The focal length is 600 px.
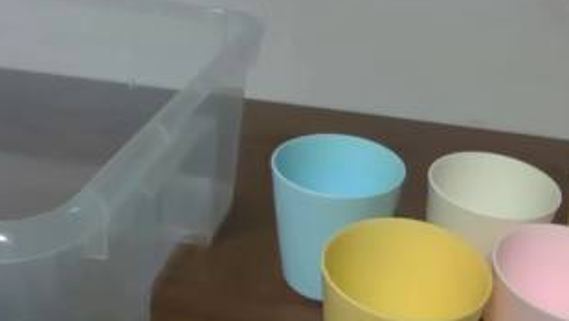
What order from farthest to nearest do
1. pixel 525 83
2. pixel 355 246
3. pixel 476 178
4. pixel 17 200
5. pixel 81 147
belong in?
1. pixel 525 83
2. pixel 81 147
3. pixel 17 200
4. pixel 476 178
5. pixel 355 246

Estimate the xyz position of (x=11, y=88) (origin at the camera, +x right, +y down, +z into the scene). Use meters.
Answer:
(-0.194, -0.051, 0.466)

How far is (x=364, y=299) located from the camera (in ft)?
0.948

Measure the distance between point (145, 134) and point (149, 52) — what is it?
0.202 metres

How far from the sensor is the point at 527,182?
339mm

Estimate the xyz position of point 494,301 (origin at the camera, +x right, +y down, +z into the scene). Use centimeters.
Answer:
(9.5, 6.4, 25.5)

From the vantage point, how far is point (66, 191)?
0.446 m

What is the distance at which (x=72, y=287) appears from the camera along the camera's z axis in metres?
0.212

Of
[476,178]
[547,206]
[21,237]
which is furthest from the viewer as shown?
[476,178]

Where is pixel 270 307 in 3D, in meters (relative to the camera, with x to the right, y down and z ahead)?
(-0.007, 0.087, 0.352)

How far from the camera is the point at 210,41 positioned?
416 mm

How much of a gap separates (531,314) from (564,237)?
0.211ft

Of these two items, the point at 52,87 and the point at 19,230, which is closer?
the point at 19,230

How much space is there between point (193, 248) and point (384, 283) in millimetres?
155

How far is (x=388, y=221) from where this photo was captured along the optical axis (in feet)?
0.933

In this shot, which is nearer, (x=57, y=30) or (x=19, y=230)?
(x=19, y=230)

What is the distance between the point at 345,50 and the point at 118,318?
1.280 ft

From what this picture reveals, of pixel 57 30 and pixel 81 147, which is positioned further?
pixel 81 147

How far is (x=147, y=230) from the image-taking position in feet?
0.891

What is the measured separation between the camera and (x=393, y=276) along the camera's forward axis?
28.9cm

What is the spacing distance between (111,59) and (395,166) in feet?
0.719

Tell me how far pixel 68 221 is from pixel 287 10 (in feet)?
1.378

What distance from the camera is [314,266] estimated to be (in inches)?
13.14
